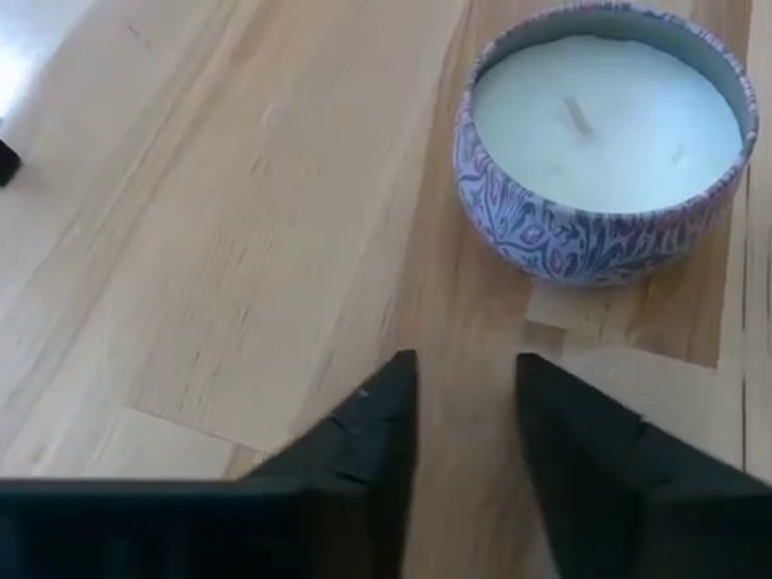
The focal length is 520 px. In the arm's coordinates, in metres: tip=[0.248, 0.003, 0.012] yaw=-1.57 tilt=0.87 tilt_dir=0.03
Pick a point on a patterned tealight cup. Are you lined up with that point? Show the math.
Patterned tealight cup: pixel (607, 143)
Spot straight below the gripper: (466, 401)
Gap right in the picture ~ 0.033 m
Gap up in the picture ~ 0.049 m
Picture right, in the arm's axes = (cos(yaw), sin(yaw)) = (cos(-1.57), sin(-1.57)) = (0.001, -1.000)
Picture up, in the arm's axes = (-sin(yaw), cos(yaw)) = (1.000, 0.001)
Move = gap right * picture right + gap up * picture up = 0.033 * (0.001, -1.000) + 0.049 * (1.000, 0.001) = (0.049, -0.033) m
Target = tip + move = (0.248, 0.003) + (0.049, -0.033) = (0.297, -0.030) m
Length of the move = sqrt(0.049**2 + (-0.033)**2) = 0.059 m
Lined up (within 0.02 m)? 0.059 >= 0.02, so no
